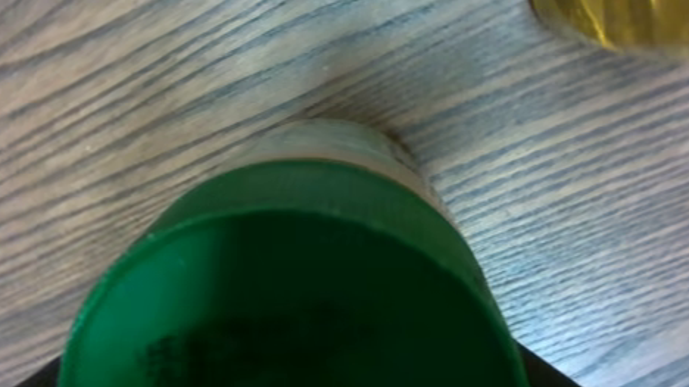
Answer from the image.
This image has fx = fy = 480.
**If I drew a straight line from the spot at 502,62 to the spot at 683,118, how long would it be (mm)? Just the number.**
53

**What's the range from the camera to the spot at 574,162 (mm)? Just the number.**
141

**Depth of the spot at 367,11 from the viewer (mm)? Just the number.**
131

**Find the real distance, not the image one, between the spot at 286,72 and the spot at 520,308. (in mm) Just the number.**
102

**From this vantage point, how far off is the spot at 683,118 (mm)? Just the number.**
137

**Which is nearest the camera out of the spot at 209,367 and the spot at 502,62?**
spot at 209,367

